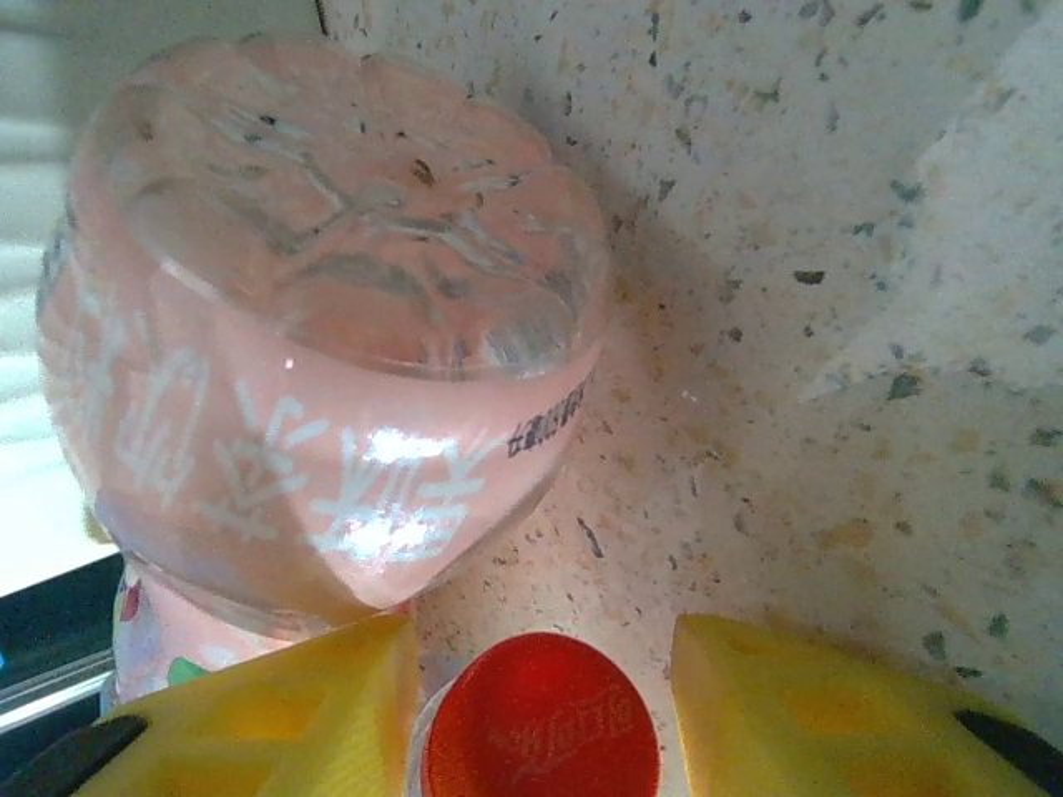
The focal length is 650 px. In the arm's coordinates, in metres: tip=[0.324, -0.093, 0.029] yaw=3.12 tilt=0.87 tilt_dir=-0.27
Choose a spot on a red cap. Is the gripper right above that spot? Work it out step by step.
Red cap: at (543, 718)
Going straight down, the gripper lands at: (543, 646)
Offset right in the picture ≈ 0.011 m
Offset up in the picture ≈ 0.001 m
Picture right, in the arm's axes = (cos(yaw), sin(yaw)) = (cos(3.12), sin(3.12)) = (-1.000, 0.022)
Picture up, in the arm's axes = (-sin(yaw), cos(yaw)) = (-0.022, -1.000)
Move = offset right · picture right + offset up · picture up = 0.011 · (-1.000, 0.022) + 0.001 · (-0.022, -1.000) = (-0.011, -0.001) m
Target = tip + move = (0.324, -0.093) + (-0.011, -0.001) = (0.313, -0.094) m
Length of the move = √((-0.011)² + (-0.001)²) = 0.011 m
Lined up (within 0.02 m)? 0.011 < 0.02, so yes
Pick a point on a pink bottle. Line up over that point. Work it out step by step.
Pink bottle: at (326, 278)
Going straight down, the gripper lands at: (543, 646)
Offset right in the picture ≈ -0.005 m
Offset up in the picture ≈ 0.053 m
Picture right, in the arm's axes = (cos(yaw), sin(yaw)) = (cos(3.12), sin(3.12)) = (-1.000, 0.022)
Picture up, in the arm's axes = (-sin(yaw), cos(yaw)) = (-0.022, -1.000)
Move = offset right · picture right + offset up · picture up = -0.005 · (-1.000, 0.022) + 0.053 · (-0.022, -1.000) = (0.004, -0.053) m
Target = tip + move = (0.324, -0.093) + (0.004, -0.053) = (0.328, -0.146) m
Length of the move = √(0.004² + (-0.053)²) = 0.053 m
Lined up already (within 0.02 m)? 0.053 ≥ 0.02, so no
